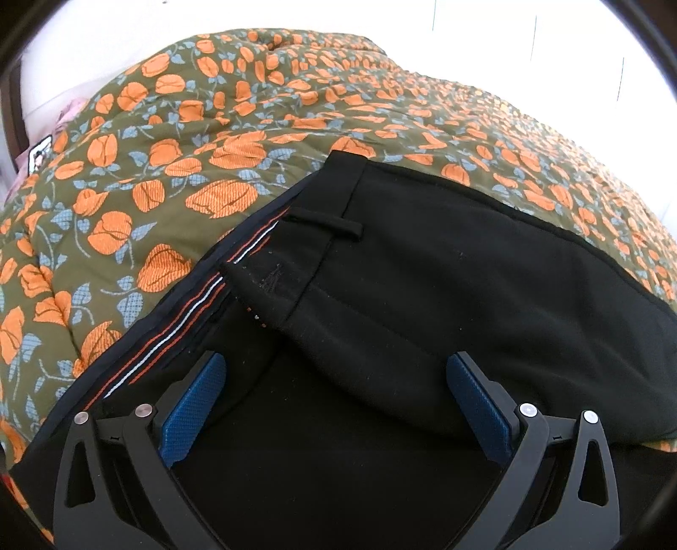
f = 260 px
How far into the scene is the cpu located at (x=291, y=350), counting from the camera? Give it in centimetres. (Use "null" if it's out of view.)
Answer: null
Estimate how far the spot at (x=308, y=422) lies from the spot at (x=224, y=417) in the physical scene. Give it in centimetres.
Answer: 4.0
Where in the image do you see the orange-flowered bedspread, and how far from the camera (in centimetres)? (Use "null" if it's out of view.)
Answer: (x=177, y=139), 24.5 cm
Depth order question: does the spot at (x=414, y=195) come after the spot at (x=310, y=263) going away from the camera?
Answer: Yes
